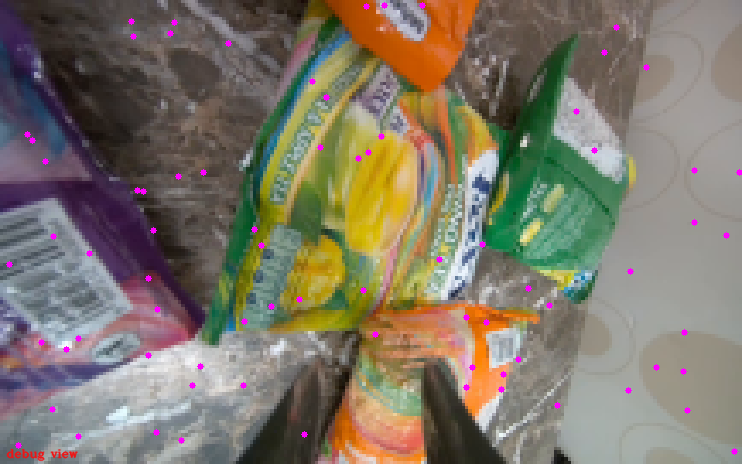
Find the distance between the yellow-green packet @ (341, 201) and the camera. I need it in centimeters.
10.1 cm.
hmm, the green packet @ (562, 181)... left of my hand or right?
Right.
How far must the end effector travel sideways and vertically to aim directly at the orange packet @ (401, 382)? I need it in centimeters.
1.4 cm to the right / 1.8 cm down.
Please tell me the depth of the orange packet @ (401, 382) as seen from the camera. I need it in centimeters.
11.2 cm.
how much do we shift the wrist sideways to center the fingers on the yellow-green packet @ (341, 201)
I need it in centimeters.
1.0 cm to the left.
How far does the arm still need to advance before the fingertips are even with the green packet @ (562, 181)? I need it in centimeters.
9.5 cm.
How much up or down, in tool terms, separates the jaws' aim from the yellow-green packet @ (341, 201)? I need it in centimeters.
5.1 cm up.
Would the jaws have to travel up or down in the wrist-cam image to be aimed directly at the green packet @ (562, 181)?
Up.
